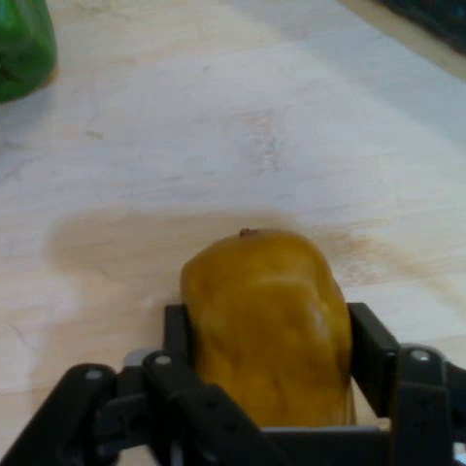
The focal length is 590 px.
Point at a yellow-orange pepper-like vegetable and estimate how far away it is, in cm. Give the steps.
Location: (270, 326)
Edge pixels: (192, 330), (350, 326)
Span in pixels = sqrt((350 - 192)^2 + (330 - 326)^2) = 158 px
Real span: about 4.3 cm
Distance = focal length * real span / span in pixels = 590 * 4.3 / 158 = 16.1 cm
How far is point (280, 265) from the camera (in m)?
0.160
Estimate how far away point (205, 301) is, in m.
0.163
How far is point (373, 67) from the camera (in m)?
0.208
